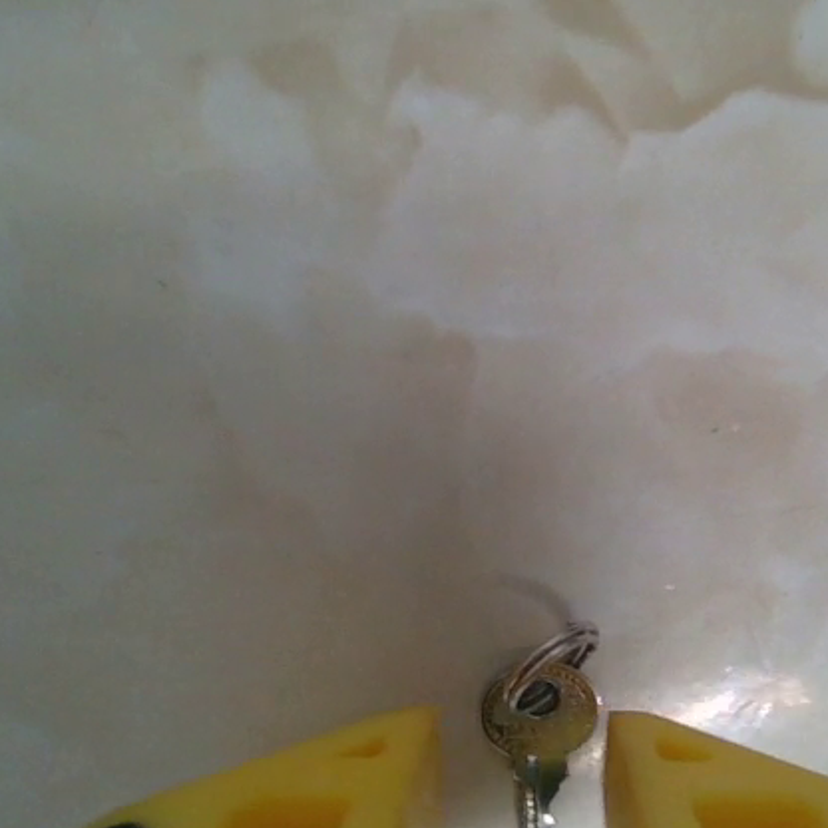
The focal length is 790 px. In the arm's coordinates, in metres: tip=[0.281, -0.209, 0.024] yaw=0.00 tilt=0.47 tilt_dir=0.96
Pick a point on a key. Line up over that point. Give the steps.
Key: at (540, 739)
Where the gripper would land: (503, 718)
Offset right in the picture ≈ 0.005 m
Offset up in the picture ≈ -0.003 m
Picture right, in the arm's axes = (cos(yaw), sin(yaw)) = (cos(0.00), sin(0.00)) = (1.000, 0.000)
Picture up, in the arm's axes = (-sin(yaw), cos(yaw)) = (0.000, 1.000)
Move = offset right × picture right + offset up × picture up = 0.005 × (1.000, 0.000) + (-0.003) × (0.000, 1.000) = (0.005, -0.003) m
New position = tip + move = (0.281, -0.209) + (0.005, -0.003) = (0.286, -0.212) m
Distance to move = √(0.005² + (-0.003)²) = 0.006 m
Lined up before moving (within 0.02 m)? 0.006 < 0.02, so yes
